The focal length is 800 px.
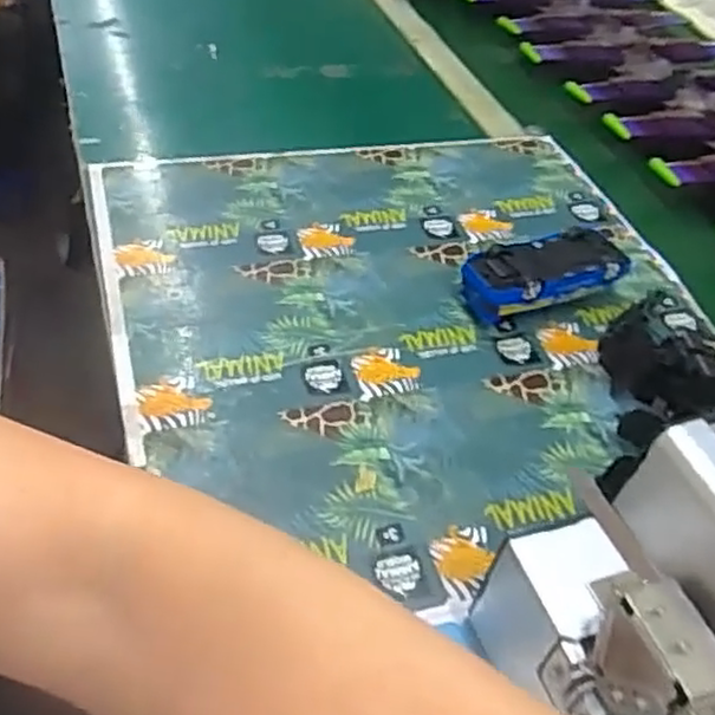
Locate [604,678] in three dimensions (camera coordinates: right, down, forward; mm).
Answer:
(100, 129, 353)

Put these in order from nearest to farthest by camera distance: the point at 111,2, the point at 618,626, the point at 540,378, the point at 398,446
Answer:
the point at 618,626 → the point at 398,446 → the point at 540,378 → the point at 111,2

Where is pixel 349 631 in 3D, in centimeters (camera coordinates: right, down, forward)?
(-0.3, 8.7, 27.3)

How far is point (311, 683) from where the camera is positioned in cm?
26.3

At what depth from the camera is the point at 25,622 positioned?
257 millimetres

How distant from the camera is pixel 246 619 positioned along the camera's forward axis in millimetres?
262

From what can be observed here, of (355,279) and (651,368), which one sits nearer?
(651,368)

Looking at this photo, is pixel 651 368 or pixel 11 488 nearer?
pixel 11 488

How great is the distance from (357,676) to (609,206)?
0.57 metres

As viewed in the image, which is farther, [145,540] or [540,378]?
[540,378]

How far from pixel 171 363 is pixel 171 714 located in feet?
0.96

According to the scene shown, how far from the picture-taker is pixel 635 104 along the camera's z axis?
0.85m

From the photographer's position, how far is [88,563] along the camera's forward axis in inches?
10.16

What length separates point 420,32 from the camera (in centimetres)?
98.3

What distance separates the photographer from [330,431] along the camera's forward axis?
51.6 centimetres

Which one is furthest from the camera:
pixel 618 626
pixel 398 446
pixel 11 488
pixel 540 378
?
pixel 540 378

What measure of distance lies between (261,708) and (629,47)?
36.82 inches

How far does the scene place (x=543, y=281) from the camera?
0.58 metres

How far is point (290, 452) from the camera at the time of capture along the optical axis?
1.642ft

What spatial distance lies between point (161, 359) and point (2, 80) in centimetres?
81.2

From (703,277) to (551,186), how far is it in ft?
0.52

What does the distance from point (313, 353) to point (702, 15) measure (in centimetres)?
95.8

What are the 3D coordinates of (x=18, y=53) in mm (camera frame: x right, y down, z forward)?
(-508, -453, 1114)
